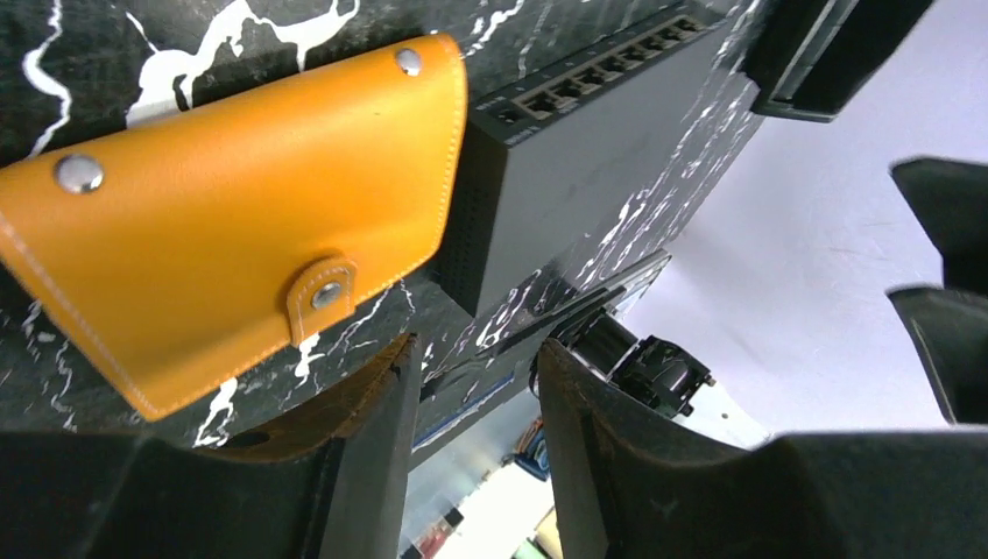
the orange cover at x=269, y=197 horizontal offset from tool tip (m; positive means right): -0.04
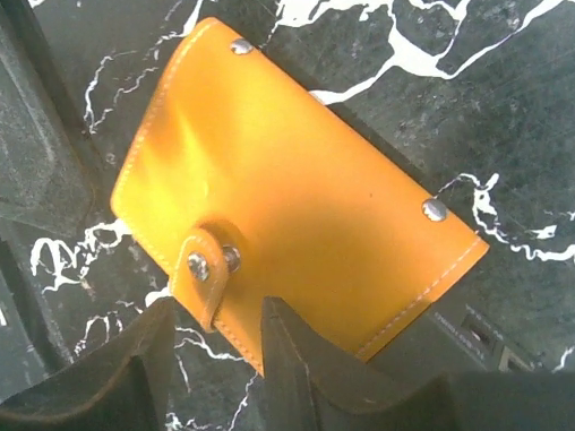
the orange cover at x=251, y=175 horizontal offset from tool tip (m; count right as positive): +0.01
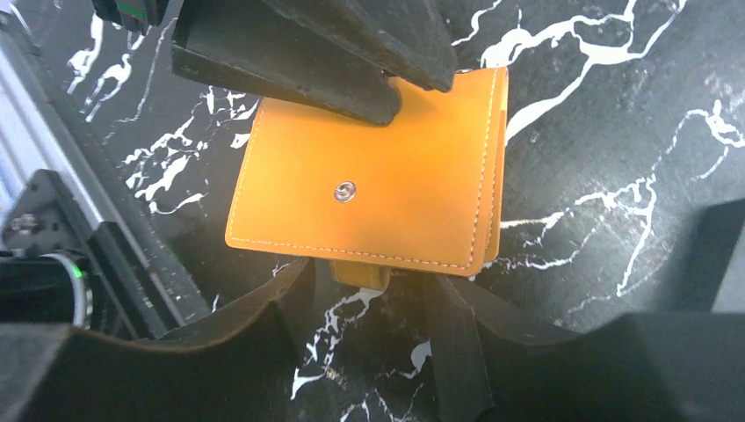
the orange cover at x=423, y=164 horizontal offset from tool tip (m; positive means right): +0.02
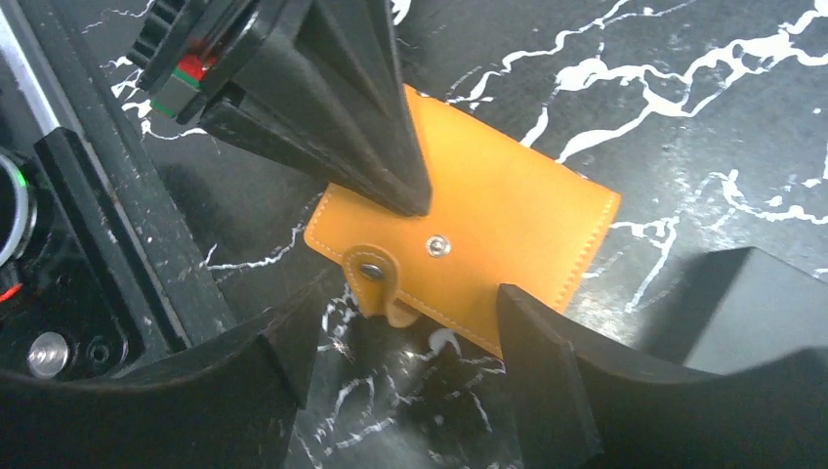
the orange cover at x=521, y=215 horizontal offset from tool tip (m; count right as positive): +0.04
